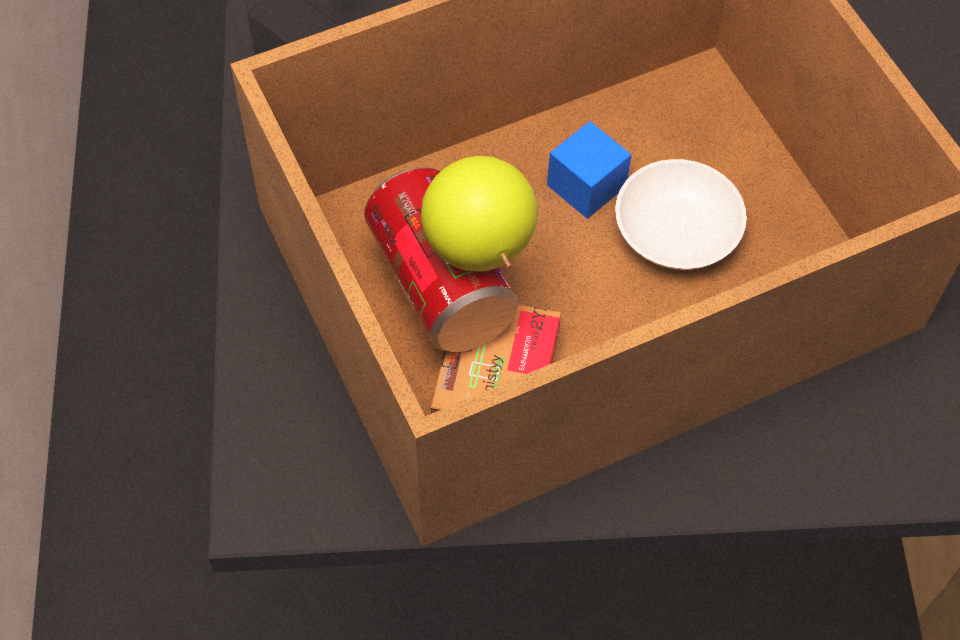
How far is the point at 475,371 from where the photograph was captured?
1.051m

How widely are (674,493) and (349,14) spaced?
0.486 m

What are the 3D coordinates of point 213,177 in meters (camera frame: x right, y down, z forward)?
(-0.375, -0.201, 2.140)

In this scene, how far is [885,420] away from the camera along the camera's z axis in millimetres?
1068

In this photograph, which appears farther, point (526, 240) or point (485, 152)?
point (485, 152)

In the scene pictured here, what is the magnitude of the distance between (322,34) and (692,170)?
30.5 centimetres

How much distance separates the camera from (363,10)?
4.093 feet

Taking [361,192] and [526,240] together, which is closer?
[526,240]

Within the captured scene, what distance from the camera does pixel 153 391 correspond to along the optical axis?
6.471 feet

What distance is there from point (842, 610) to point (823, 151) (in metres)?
0.876

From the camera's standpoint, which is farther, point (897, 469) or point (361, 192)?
point (361, 192)

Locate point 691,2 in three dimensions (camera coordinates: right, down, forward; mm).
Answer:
(162, -243, 1162)

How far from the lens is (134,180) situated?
7.007 feet

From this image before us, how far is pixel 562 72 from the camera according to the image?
3.813 feet

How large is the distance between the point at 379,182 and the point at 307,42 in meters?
0.172

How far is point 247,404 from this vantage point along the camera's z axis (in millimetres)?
1069

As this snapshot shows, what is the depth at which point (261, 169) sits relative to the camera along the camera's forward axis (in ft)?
3.469

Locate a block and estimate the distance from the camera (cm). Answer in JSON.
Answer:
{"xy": [588, 169], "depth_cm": 111.5}
